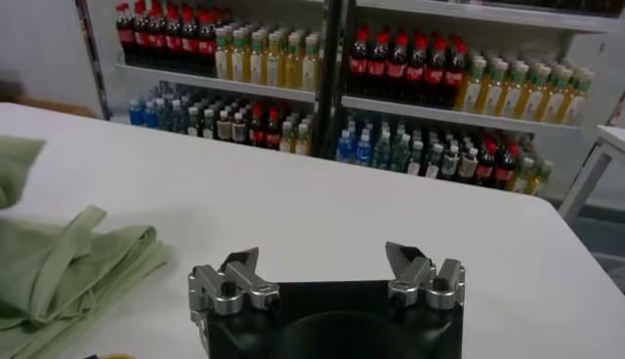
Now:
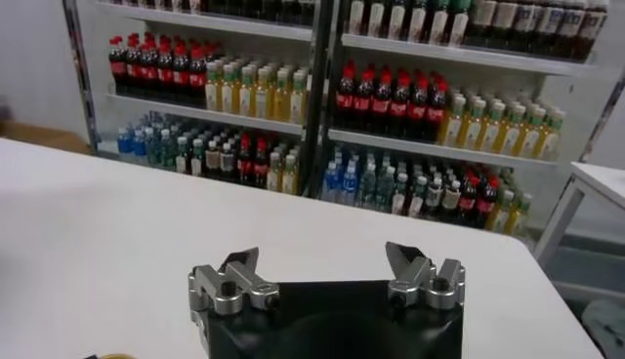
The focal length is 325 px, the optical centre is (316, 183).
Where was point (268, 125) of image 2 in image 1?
[280, 93]
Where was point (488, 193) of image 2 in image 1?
[507, 161]
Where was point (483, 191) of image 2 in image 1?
[502, 159]
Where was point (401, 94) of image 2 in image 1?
[418, 57]
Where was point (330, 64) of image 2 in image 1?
[344, 26]
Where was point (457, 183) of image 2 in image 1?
[474, 151]
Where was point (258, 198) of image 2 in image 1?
[274, 159]
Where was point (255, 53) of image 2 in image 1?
[265, 18]
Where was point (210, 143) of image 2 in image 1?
[221, 113]
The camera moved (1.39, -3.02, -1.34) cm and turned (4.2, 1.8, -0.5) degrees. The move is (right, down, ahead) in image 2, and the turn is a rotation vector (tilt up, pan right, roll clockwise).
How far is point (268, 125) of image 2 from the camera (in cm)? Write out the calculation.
Same point in image 1: (280, 93)
Lens distortion: small
Corrected for the turn = (280, 93) rotated by (-4.2, -1.8, 0.5) degrees = (271, 118)
Parallax in y = 118 - 125 = -7 px, too small to triangulate
Estimated depth ≈ 134.3 cm
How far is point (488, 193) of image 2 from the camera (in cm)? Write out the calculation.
Same point in image 1: (507, 161)
Lens distortion: small
Corrected for the turn = (507, 161) rotated by (-4.2, -1.8, 0.5) degrees = (493, 187)
Parallax in y = 187 - 193 = -6 px, too small to triangulate
Estimated depth ≈ 131.1 cm
